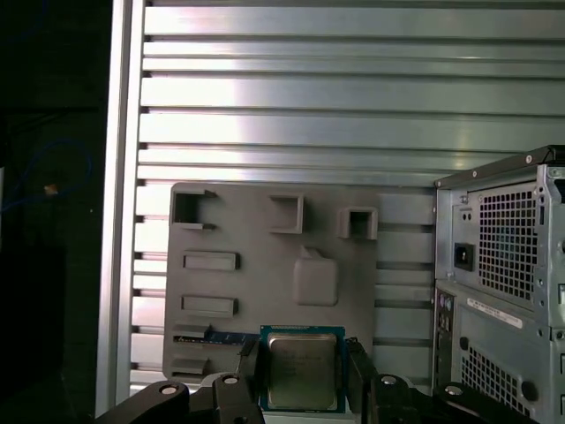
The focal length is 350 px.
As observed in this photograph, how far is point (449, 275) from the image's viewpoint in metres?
0.34

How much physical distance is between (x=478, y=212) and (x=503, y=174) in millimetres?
63

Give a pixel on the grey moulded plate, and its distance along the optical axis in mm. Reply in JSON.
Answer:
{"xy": [265, 266], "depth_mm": 363}

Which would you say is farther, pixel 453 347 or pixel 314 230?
pixel 314 230

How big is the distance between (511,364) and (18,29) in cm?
175.8

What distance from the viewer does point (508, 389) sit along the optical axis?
0.23m

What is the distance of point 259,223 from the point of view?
36.5 cm

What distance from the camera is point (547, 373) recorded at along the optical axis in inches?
7.54

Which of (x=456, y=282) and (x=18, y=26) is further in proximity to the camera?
(x=18, y=26)

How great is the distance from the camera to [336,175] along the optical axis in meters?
0.37

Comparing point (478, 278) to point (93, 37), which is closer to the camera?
point (478, 278)

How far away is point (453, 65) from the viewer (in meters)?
0.37

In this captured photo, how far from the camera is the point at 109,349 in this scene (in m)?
0.38

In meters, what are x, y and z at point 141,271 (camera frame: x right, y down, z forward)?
(-0.154, 0.060, 0.380)

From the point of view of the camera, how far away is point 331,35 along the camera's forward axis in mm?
373

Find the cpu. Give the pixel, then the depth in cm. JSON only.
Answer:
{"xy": [301, 372], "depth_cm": 14.8}

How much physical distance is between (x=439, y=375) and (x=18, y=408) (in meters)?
1.54

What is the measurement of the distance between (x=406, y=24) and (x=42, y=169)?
136.7cm

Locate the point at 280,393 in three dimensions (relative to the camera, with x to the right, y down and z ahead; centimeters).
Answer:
(-0.1, 7.5, 14.7)
